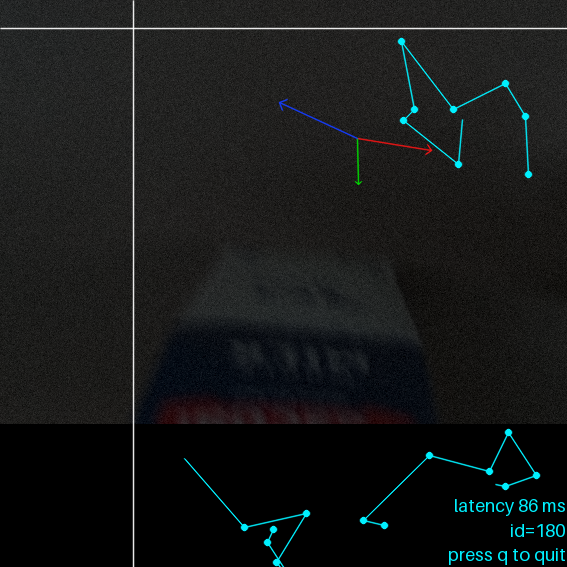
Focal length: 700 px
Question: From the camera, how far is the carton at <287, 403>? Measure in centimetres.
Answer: 14.9 cm

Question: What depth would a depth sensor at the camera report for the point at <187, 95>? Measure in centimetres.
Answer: 41.0 cm

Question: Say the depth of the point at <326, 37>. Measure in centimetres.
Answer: 40.3 cm

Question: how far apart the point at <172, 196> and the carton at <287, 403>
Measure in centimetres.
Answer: 27.8 cm

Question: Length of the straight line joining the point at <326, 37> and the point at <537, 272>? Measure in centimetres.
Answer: 18.2 cm

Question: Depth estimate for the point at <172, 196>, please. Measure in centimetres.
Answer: 41.4 cm

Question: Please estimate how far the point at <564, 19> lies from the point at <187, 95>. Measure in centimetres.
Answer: 21.4 cm

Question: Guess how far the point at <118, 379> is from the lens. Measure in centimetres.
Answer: 42.4 cm

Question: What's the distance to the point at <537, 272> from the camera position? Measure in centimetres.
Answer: 40.5 cm

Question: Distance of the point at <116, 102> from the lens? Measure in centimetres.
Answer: 41.2 cm

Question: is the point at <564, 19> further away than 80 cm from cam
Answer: no

